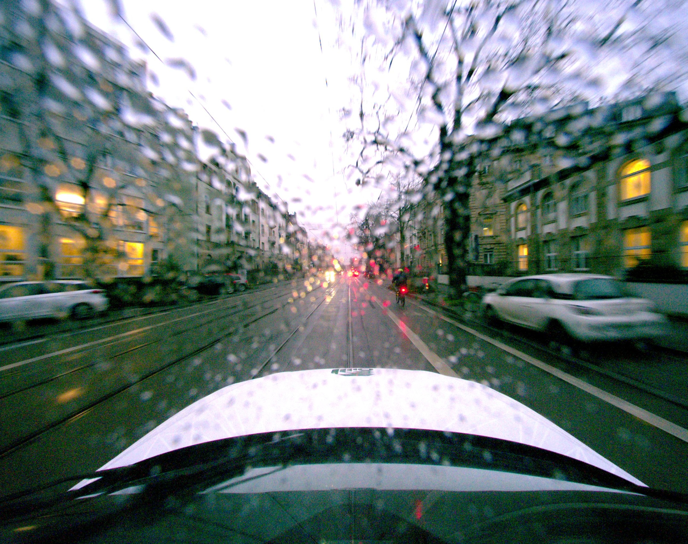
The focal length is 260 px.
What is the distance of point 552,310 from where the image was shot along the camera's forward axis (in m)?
5.25

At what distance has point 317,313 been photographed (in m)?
9.57

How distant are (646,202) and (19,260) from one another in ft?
107

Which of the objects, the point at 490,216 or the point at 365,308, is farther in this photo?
the point at 490,216

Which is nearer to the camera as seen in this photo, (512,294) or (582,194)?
(512,294)

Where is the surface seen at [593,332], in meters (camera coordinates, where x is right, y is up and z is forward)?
(4.44, -1.11, 4.68)

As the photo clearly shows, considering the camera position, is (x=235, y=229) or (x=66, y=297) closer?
(x=66, y=297)

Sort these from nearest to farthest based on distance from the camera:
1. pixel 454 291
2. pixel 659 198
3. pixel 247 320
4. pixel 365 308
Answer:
pixel 247 320, pixel 365 308, pixel 454 291, pixel 659 198

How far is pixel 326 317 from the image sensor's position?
8.61 meters

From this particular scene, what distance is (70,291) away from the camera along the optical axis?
9.20 meters

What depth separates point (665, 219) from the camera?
12137 mm

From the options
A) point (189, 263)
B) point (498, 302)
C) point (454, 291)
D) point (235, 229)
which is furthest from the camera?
point (235, 229)

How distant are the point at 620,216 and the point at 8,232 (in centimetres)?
3587

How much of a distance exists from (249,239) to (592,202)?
41728 millimetres

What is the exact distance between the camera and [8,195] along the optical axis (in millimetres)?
15875

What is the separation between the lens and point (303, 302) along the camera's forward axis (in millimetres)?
12648

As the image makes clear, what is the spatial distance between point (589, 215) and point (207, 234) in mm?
36139

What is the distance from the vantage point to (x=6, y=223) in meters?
13.2

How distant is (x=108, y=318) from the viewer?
9.33 metres

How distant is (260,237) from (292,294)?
34688mm

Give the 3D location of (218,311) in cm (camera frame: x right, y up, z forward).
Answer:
(-542, -168, 1073)

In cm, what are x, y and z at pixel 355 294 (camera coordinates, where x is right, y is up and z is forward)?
(42, -158, 1734)

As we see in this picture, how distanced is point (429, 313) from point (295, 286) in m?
20.0
